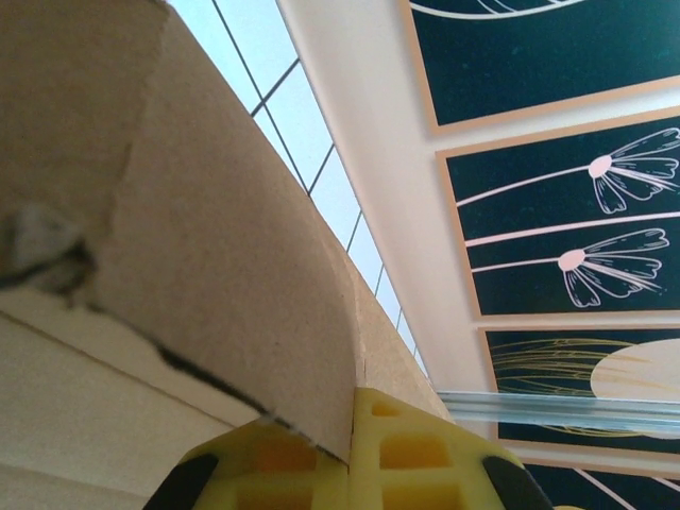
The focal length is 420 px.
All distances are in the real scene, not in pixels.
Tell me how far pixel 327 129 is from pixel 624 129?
0.32 meters

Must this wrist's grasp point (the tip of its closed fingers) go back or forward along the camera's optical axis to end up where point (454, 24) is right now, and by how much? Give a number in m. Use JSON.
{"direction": "forward", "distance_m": 0.313}

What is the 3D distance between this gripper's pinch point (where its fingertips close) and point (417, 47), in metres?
0.43

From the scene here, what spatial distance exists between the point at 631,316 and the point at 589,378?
0.18 metres

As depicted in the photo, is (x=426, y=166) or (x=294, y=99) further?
(x=426, y=166)

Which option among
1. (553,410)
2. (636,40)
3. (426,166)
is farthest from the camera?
(553,410)

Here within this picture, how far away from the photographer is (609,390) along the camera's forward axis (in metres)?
0.76

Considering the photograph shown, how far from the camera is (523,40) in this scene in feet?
1.32

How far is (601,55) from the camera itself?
0.40 metres

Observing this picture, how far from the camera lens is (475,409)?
86.2 centimetres

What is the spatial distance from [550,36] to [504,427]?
2.354 feet

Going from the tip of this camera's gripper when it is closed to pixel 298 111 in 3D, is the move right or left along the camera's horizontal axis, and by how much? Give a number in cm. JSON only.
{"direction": "left", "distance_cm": 4.1}

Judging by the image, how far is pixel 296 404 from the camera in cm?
6.4

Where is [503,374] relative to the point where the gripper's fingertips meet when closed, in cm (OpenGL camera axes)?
(31.5, -19.0, -70.8)

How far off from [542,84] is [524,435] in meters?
0.67

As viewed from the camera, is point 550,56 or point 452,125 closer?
point 550,56

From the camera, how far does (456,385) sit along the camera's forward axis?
86.5 centimetres

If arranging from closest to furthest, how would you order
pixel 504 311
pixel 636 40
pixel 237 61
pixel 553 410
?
pixel 237 61, pixel 636 40, pixel 504 311, pixel 553 410

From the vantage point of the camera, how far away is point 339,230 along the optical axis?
0.48 meters

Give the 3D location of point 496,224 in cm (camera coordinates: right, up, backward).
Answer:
(21.3, 4.4, -56.2)

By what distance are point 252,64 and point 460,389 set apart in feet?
2.49

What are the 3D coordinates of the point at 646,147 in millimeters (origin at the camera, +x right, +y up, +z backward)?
(329, 118, -444)

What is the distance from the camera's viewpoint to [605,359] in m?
0.70

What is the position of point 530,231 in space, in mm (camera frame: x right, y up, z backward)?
(256, 35, -555)

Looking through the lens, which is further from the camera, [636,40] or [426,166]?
[426,166]

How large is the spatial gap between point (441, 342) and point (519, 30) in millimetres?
532

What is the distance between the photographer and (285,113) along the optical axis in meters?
0.39
